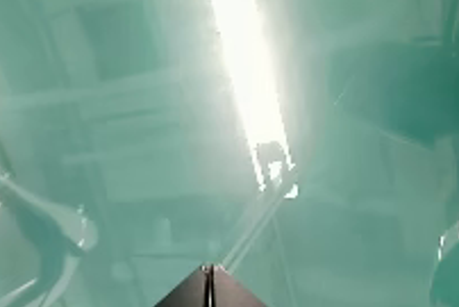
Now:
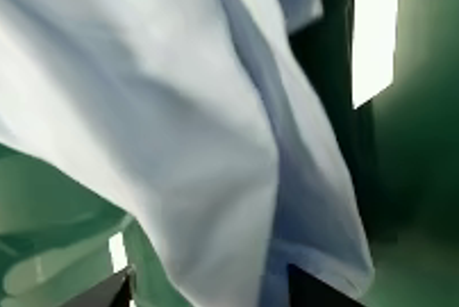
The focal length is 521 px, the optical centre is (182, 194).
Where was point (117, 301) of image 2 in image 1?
on the gripper
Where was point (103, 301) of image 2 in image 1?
on the gripper
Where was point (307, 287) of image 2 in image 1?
on the gripper
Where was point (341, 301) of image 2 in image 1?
on the gripper
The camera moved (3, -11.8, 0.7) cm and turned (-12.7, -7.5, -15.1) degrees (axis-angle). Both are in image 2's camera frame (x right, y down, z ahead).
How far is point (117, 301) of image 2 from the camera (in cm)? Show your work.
Same point in image 1: it moves with the camera, so can't triangulate
Depth: about 14.2 cm
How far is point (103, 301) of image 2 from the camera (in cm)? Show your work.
Same point in image 1: it moves with the camera, so can't triangulate
Depth: about 13.7 cm
